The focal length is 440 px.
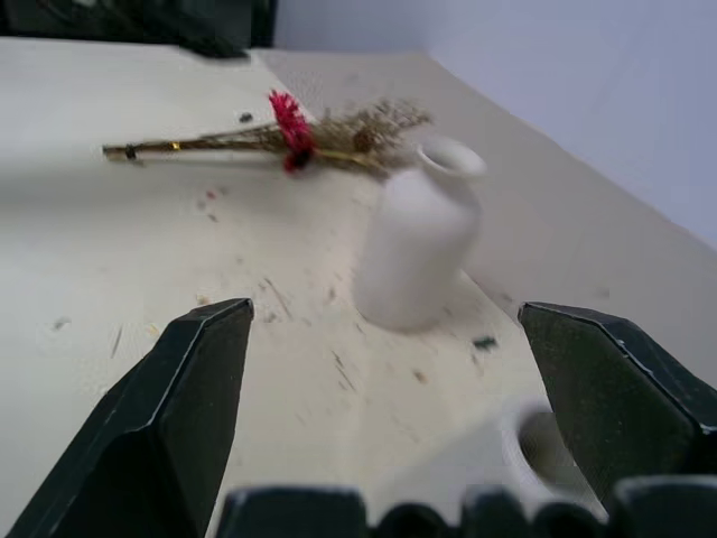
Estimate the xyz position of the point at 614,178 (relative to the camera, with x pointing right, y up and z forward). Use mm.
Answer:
(387, 131, 650)

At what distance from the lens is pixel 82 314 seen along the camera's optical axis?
0.301m

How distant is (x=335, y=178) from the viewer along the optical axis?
51.4 centimetres

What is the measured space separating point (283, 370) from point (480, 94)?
702 mm

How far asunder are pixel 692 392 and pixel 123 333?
313mm

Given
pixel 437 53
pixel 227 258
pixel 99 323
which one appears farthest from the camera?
pixel 437 53

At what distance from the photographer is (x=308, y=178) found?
501mm

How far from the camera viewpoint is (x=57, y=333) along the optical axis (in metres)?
0.285

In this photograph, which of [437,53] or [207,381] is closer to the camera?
[207,381]

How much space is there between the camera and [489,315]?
0.407m

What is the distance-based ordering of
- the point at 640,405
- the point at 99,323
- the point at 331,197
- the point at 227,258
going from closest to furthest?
1. the point at 640,405
2. the point at 99,323
3. the point at 227,258
4. the point at 331,197

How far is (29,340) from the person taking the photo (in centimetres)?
27.7

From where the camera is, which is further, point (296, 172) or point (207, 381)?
point (296, 172)

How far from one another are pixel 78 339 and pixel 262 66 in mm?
565

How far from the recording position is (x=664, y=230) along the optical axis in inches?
24.35

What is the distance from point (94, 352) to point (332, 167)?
0.333 m

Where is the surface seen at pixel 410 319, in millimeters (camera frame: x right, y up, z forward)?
(46, -41, 351)

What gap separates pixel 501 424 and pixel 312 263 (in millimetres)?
273

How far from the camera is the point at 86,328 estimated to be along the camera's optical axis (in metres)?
0.293

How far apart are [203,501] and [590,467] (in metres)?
0.066

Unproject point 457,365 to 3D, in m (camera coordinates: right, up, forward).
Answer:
(0.084, -0.078, 0.353)

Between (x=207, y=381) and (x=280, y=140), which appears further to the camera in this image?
(x=280, y=140)

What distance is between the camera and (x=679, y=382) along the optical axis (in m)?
0.064
